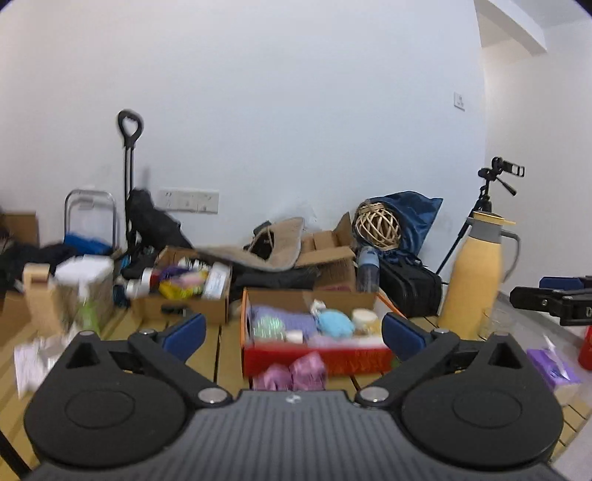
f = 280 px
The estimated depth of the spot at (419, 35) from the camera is 1023 mm.
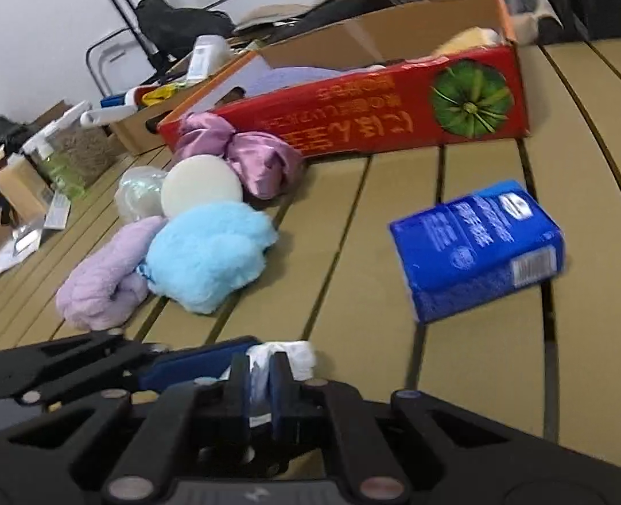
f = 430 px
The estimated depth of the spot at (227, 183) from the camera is 295 mm.
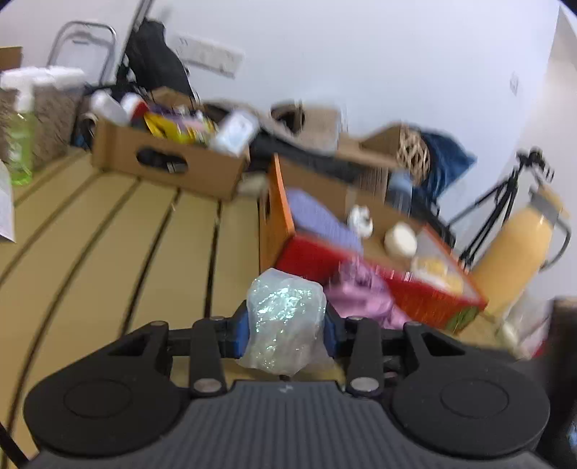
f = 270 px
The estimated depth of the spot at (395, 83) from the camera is 832 mm.
